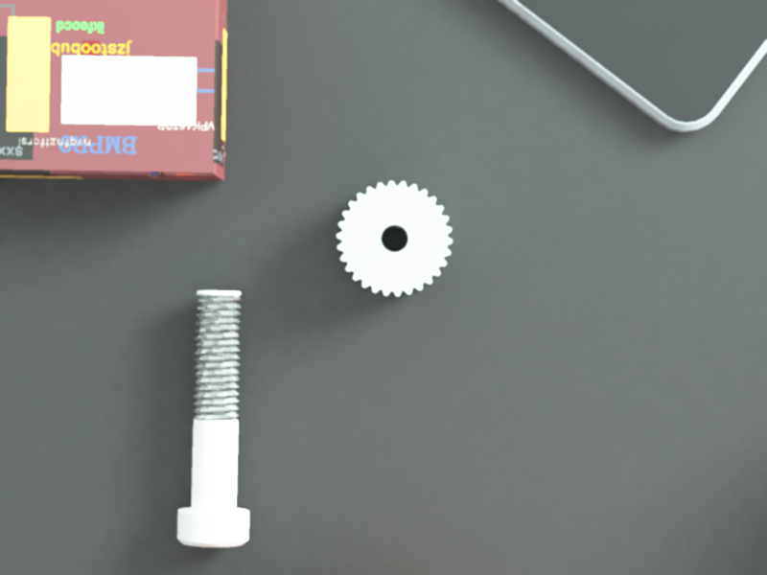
The distance between the lens and the gear at (406, 217) is 54.6 centimetres.
From the lens, pixel (366, 277) is about 54.6 centimetres away.
Along the camera's viewing axis, the bolt at (215, 433) is 55.2 centimetres out.
The bolt at (215, 433) lies at a distance from the gear at (406, 217) of about 7.5 centimetres.
Pixel (356, 238) appears at a camera distance of 54.6 centimetres.
Measured in 3D, the distance from pixel (510, 465) to pixel (366, 277) is 6.7 centimetres.
